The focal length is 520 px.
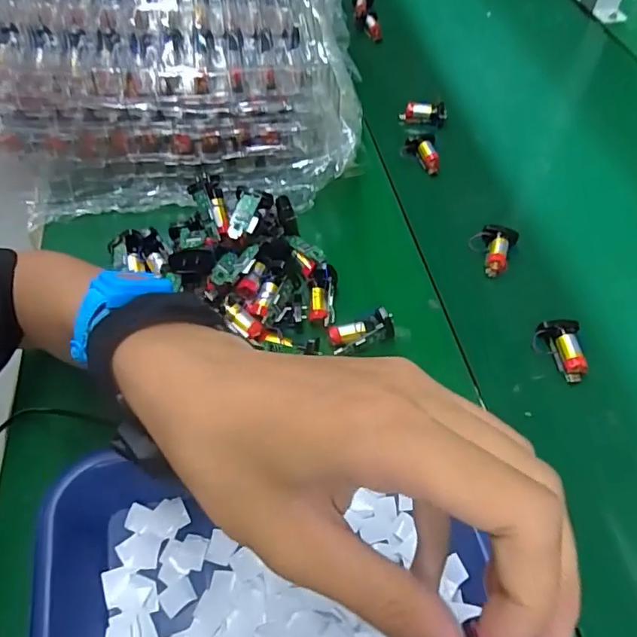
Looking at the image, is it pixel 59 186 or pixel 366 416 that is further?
pixel 59 186

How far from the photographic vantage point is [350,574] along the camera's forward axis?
0.149m

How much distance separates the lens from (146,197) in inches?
19.45

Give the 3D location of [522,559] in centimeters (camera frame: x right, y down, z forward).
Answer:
(5.0, 6.0, 12.8)

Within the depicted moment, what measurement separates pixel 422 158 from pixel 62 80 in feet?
1.149

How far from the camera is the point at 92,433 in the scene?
320 millimetres

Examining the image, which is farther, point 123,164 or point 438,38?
point 438,38

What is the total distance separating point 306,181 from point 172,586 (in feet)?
1.139

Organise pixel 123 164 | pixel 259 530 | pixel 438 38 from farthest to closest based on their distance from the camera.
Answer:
1. pixel 438 38
2. pixel 123 164
3. pixel 259 530

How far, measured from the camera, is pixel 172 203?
19.90 inches

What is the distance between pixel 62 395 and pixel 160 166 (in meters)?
0.238

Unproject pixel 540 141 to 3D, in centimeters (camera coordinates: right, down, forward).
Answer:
(41.2, -32.7, 95.7)

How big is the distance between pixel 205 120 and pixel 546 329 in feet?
1.111

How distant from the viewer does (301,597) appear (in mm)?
299

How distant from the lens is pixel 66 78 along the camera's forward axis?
1.333 feet

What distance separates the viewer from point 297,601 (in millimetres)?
297

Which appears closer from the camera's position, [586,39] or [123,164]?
[123,164]

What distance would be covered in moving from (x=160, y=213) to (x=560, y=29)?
0.753 meters

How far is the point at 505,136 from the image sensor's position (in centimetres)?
101.0

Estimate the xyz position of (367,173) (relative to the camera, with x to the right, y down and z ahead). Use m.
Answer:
(0.051, -0.152, 0.541)

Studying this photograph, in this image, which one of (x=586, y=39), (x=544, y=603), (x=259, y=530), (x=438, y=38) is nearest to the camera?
(x=544, y=603)

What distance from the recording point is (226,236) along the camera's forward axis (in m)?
0.429

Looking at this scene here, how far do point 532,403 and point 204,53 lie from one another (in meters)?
0.740
